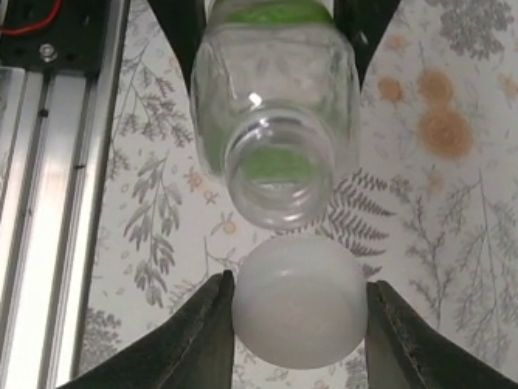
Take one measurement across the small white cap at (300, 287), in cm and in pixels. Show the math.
True size ≈ 3.2 cm
Edge pixels: (300, 234), (300, 369)
Size in pixels = 369 − 234 = 135 px
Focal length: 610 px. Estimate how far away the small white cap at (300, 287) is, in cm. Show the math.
Depth = focal length × true size ÷ size in pixels = 610 × 3.2 ÷ 135 = 14.5 cm
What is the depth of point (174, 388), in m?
0.082
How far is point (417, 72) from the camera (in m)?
0.500
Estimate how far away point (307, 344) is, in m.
0.142
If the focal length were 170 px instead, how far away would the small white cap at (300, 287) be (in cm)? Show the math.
Depth = focal length × true size ÷ size in pixels = 170 × 3.2 ÷ 135 = 4.0 cm
